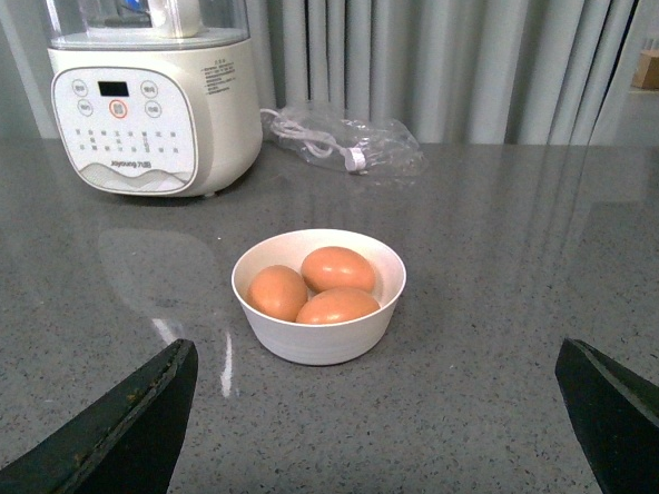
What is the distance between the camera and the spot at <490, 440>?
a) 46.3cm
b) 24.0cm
b)
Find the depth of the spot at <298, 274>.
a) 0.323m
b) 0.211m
a)
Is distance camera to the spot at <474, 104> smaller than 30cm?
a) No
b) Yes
a)
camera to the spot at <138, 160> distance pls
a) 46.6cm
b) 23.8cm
a)
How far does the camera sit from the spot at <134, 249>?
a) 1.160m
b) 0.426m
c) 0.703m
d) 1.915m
b)
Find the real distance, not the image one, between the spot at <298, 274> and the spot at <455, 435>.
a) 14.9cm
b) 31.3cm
a)
